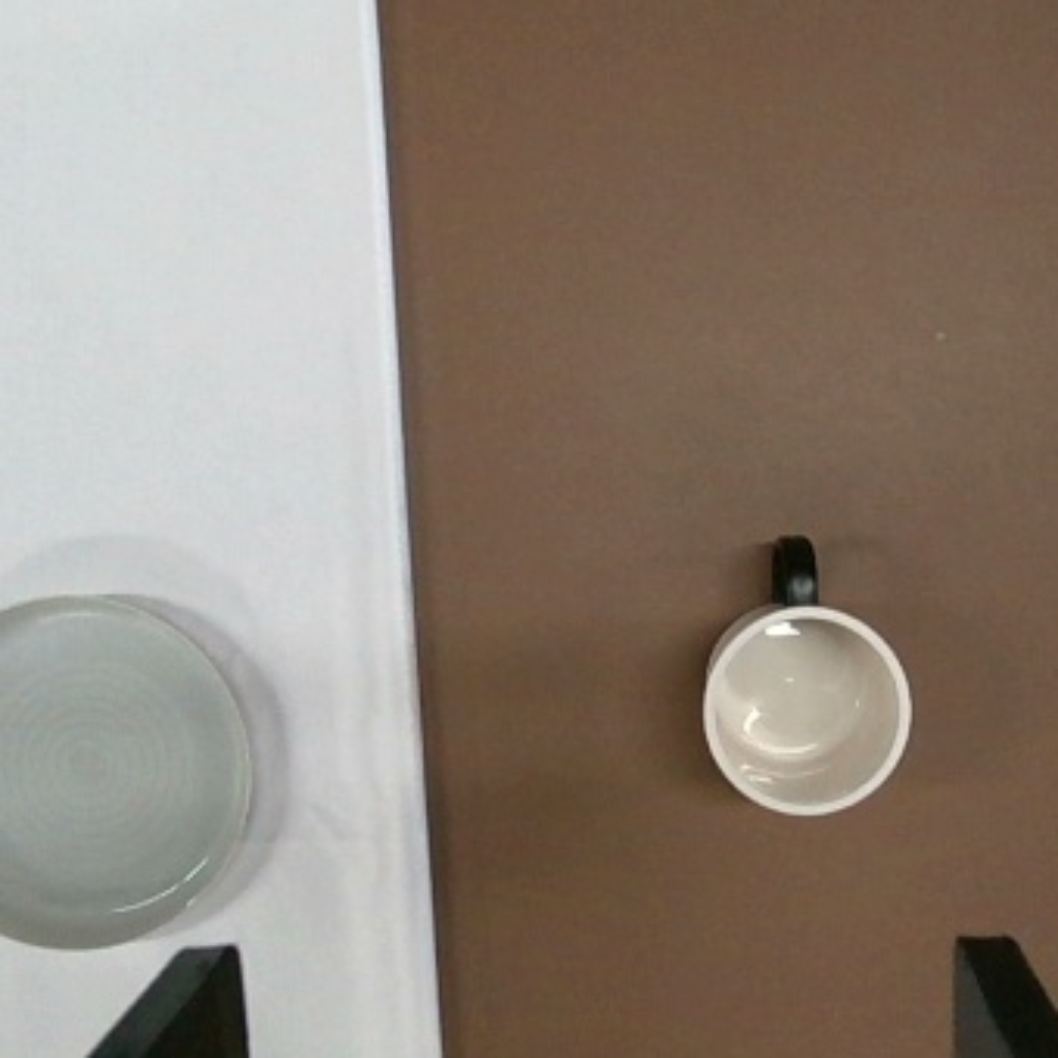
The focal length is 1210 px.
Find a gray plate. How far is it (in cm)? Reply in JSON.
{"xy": [79, 767], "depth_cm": 62.6}
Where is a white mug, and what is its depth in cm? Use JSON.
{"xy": [807, 711], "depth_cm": 62.8}
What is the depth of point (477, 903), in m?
0.635
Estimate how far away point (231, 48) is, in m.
0.620
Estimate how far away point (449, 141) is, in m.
0.621
